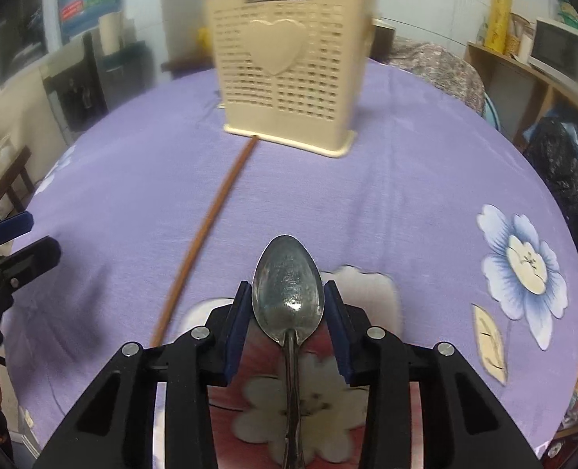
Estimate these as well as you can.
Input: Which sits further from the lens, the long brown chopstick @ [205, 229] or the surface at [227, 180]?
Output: surface at [227, 180]
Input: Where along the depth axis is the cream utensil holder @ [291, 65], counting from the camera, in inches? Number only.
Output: 6.0
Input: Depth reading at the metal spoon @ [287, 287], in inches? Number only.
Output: 4.5
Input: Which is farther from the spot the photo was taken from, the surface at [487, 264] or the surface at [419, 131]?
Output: surface at [419, 131]
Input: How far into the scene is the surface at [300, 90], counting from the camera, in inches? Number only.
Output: 6.7
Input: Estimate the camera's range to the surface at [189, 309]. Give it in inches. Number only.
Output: 4.8
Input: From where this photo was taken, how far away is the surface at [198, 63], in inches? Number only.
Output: 25.5
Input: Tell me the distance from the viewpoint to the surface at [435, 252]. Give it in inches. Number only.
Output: 5.7
